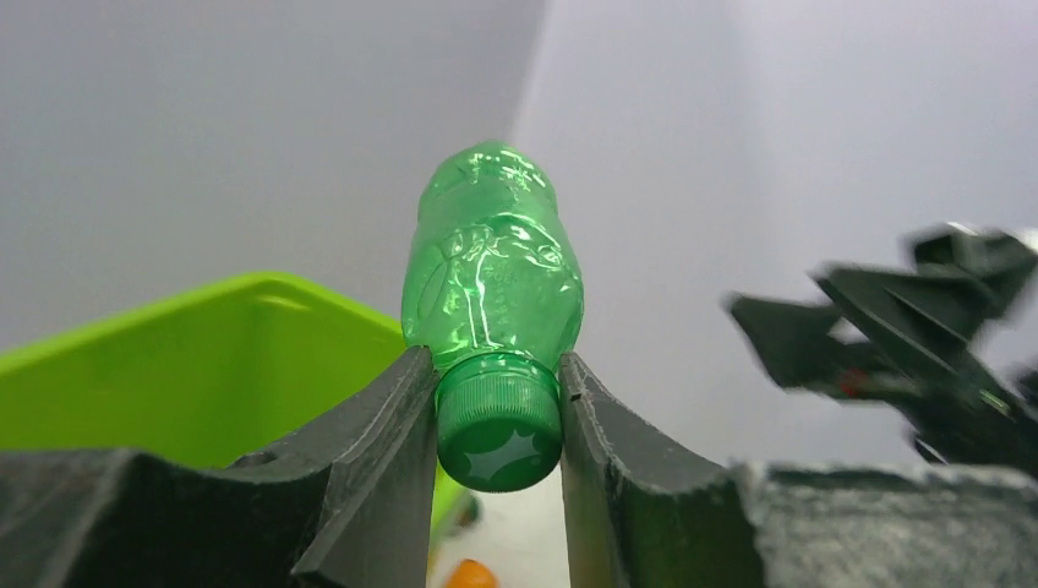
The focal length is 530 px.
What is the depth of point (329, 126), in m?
0.730
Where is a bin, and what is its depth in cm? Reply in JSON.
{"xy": [189, 379], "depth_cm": 47.0}
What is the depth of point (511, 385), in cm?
12.1
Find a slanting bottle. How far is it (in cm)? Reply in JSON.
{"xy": [491, 311], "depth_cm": 14.0}
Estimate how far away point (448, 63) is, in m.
0.817
